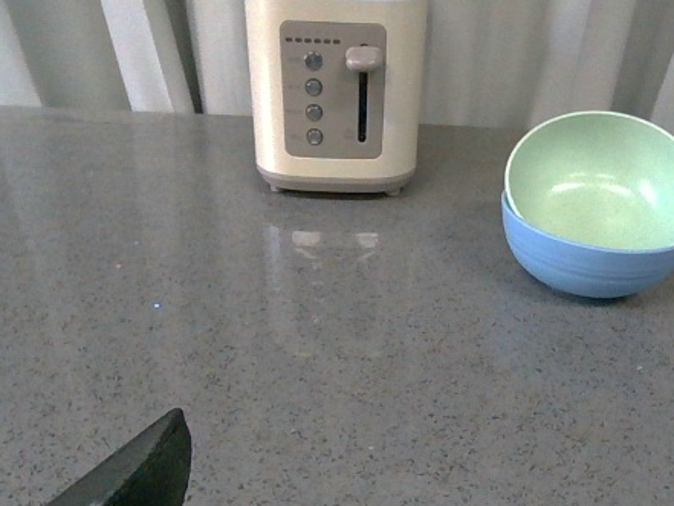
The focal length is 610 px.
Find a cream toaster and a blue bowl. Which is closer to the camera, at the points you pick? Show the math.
Cream toaster: pixel (337, 28), depth: about 47.4 cm
Blue bowl: pixel (587, 271), depth: about 39.0 cm
Compare the depths: 39.0 < 47.4
Closer to the camera: blue bowl
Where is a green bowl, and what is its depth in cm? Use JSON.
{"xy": [601, 179], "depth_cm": 47.1}
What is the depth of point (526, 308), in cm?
41.9
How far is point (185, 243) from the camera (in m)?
0.485
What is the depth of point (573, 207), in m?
0.471
